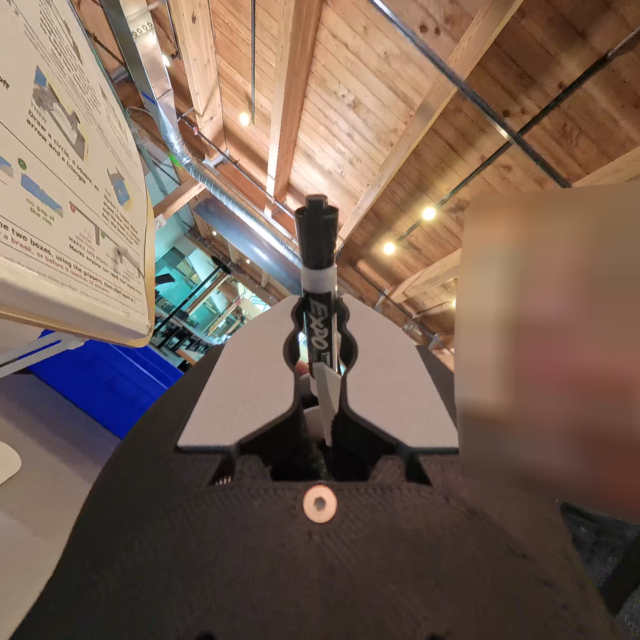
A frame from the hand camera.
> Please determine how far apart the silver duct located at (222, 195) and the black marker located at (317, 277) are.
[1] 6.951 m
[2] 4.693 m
[2]
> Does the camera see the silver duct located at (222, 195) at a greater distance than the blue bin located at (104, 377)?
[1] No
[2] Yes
[2]
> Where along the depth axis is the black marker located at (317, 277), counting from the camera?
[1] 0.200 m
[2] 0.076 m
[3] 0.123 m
[3]
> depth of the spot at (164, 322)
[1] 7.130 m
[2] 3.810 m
[2]
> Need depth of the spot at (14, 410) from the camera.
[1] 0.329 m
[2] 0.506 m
[1]
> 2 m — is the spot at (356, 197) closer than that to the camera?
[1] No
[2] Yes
[1]
